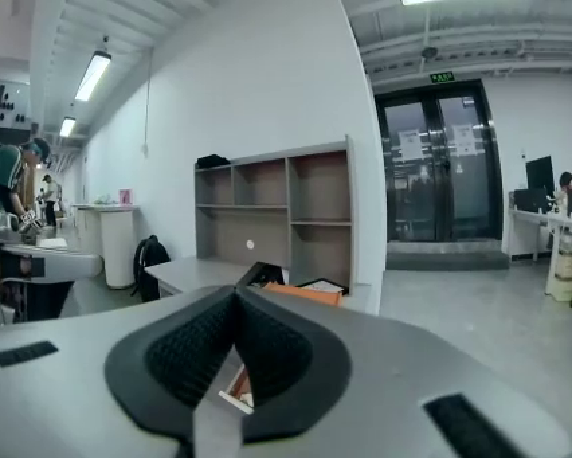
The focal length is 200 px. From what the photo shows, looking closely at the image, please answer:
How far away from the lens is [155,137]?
4.768 feet

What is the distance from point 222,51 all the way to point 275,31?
434 mm

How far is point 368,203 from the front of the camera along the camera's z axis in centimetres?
85.1

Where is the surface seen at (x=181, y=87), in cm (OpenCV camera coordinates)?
(-80.3, -111.9, 120.5)

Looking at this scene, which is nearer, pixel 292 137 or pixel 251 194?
pixel 292 137

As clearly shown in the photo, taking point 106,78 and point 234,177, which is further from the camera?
point 106,78

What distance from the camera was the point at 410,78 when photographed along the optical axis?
87.82 inches

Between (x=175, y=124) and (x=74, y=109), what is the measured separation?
10.540 feet

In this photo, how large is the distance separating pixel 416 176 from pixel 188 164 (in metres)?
3.24

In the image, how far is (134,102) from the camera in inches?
62.78

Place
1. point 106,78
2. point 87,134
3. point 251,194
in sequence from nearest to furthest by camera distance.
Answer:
1. point 251,194
2. point 106,78
3. point 87,134

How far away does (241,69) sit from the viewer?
96.0cm

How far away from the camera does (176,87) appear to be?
123.4 centimetres

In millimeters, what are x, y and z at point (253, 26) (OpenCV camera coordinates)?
(-137, -1250, 857)

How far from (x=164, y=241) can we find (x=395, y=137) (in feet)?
11.53

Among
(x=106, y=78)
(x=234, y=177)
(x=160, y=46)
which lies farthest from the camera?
(x=106, y=78)

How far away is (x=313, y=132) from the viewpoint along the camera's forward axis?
88.0 cm

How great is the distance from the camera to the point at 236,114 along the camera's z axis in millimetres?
1035

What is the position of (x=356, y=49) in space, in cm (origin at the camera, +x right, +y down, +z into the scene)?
(38.2, -80.0, 71.4)

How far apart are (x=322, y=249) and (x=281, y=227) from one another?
230mm

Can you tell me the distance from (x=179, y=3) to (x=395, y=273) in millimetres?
4057

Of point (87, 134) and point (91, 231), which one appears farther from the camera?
point (87, 134)

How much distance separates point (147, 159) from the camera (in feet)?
5.11
